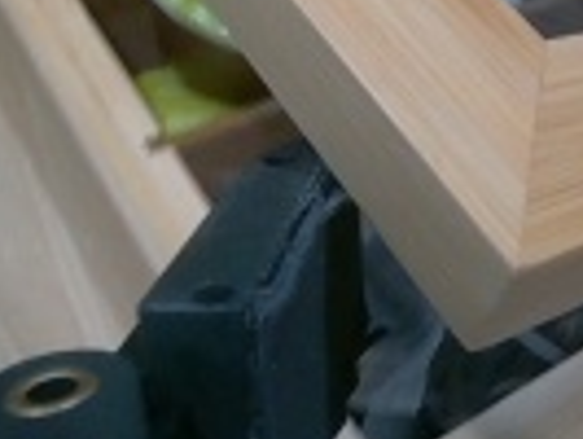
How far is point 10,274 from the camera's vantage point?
0.241 meters

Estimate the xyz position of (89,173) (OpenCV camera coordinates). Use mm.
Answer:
(-32, -8, 174)

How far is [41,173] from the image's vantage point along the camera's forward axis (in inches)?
10.01

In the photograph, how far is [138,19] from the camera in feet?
0.741

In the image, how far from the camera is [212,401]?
0.071 meters

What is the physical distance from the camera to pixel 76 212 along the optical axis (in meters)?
0.223

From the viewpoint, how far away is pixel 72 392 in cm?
7.0

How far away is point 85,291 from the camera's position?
238 mm

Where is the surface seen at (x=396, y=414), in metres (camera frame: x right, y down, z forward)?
(0.017, 0.030, 0.150)

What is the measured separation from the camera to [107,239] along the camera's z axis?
0.194 meters

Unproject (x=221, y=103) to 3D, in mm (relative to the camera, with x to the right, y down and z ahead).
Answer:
(-13, -24, 204)

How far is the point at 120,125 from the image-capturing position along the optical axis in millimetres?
169
